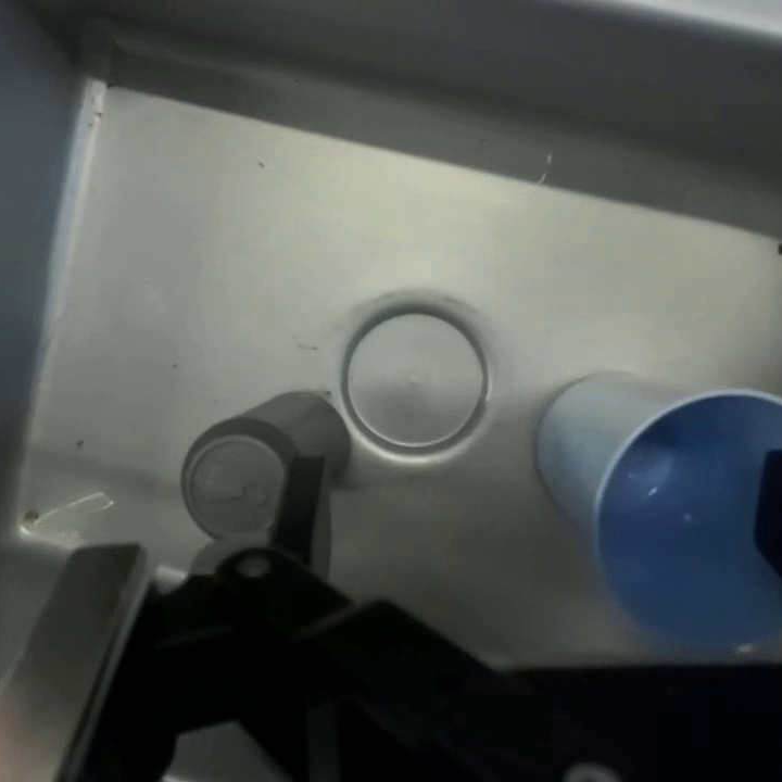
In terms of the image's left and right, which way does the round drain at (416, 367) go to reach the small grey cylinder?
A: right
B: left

B

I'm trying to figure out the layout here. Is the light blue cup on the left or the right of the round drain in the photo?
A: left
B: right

B

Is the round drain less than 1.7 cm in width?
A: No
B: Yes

A

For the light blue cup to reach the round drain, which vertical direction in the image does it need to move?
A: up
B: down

A

